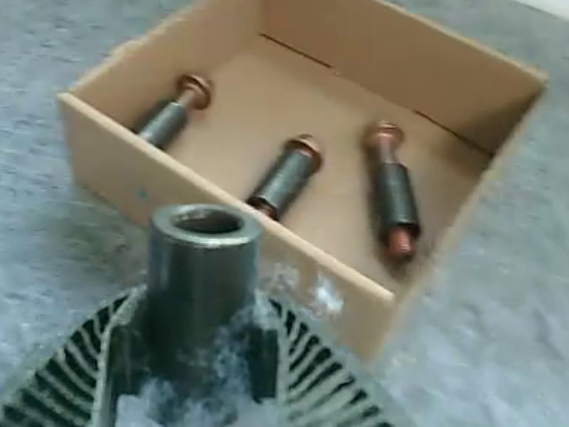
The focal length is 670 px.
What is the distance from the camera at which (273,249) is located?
23.5 cm

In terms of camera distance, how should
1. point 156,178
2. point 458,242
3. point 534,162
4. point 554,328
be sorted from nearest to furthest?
point 156,178, point 554,328, point 458,242, point 534,162

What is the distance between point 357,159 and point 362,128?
0.023 meters

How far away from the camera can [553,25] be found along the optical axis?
1.407 ft

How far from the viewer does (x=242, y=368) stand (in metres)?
0.115

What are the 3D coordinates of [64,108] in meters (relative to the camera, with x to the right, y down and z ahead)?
(-0.089, -0.042, 0.263)

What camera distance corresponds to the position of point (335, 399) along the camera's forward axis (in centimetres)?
9.7

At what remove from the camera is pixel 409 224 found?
0.289m

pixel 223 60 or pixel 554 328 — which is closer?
pixel 554 328

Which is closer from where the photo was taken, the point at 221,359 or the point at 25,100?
the point at 221,359

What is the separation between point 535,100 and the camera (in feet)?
1.008

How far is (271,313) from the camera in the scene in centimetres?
11.8

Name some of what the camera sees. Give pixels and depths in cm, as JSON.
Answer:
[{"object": "sleeve", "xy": [205, 260], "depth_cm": 10.6}]

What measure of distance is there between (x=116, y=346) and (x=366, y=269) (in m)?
0.190

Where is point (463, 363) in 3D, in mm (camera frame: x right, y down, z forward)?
(69, 58, 268)

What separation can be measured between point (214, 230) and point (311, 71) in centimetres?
26.4

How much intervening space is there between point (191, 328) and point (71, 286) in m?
0.170

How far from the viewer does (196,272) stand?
0.107m
